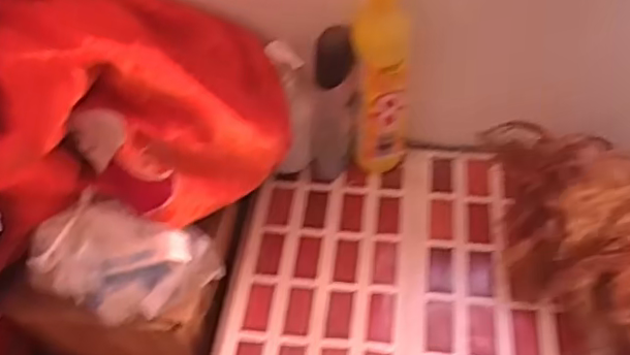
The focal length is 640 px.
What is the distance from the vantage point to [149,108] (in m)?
0.517

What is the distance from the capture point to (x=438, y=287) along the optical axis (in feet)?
2.057

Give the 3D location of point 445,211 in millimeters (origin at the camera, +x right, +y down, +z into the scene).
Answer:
(139, 36, 683)

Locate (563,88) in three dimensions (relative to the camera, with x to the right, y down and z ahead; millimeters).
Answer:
(427, -154, 1105)

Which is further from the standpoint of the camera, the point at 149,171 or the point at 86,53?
the point at 149,171

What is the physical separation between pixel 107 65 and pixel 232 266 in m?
0.248

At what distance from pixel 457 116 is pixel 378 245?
26.34 inches

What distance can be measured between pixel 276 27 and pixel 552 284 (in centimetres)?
35.2

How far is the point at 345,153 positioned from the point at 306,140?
51 millimetres

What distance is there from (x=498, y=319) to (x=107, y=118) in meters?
0.394

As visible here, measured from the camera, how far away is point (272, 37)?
62.6 cm

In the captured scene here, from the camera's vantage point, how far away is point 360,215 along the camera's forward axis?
0.685 meters

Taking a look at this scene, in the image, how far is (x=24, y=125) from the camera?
49.4 cm

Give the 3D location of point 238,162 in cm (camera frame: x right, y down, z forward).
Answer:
(-6.7, -1.3, 56.3)

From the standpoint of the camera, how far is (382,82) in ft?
2.034

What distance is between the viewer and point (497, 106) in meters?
1.216

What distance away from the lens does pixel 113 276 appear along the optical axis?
21.73 inches

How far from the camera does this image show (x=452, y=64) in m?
1.253

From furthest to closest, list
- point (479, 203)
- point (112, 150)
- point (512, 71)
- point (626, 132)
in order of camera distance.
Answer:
point (512, 71) > point (626, 132) > point (479, 203) > point (112, 150)

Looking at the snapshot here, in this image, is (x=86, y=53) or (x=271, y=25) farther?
(x=271, y=25)

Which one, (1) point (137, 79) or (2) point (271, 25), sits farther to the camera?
(2) point (271, 25)

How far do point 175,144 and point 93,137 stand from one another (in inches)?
2.58

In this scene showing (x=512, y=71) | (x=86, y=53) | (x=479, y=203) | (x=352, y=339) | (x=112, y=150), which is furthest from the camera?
(x=512, y=71)
